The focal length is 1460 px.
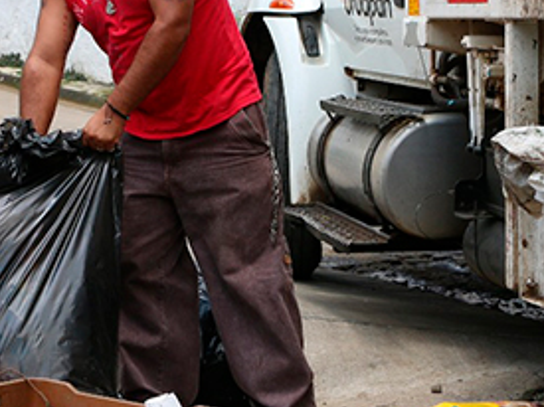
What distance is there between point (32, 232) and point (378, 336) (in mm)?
1887

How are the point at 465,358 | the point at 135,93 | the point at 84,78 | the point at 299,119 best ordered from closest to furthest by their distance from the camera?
the point at 135,93, the point at 465,358, the point at 299,119, the point at 84,78

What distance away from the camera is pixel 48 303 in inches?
139

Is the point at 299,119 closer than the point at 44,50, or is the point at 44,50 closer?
the point at 44,50

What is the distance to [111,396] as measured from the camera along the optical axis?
11.9 ft

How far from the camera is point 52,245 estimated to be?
11.8 ft

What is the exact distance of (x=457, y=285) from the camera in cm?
654

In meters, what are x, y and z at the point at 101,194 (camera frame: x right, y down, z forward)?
(-0.43, -0.02, 3.67)

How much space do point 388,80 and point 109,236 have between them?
1.93 meters

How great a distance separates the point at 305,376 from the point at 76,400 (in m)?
0.83

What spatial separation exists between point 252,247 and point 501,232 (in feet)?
3.08

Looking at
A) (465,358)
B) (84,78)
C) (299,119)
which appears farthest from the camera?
(84,78)

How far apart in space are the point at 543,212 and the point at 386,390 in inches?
44.4

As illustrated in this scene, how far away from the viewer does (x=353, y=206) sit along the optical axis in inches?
215

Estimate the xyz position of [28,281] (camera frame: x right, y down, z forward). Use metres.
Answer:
(-0.59, 0.19, 3.55)

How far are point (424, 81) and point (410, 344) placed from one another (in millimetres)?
901

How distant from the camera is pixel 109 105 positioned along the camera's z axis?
144 inches

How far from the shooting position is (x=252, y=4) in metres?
6.25

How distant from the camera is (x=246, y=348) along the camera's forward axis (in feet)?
12.9

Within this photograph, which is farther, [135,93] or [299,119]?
[299,119]

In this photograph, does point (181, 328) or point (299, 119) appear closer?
point (181, 328)

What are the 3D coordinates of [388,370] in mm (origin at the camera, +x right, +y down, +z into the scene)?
(378, 542, 4820)

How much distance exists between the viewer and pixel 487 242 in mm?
4577
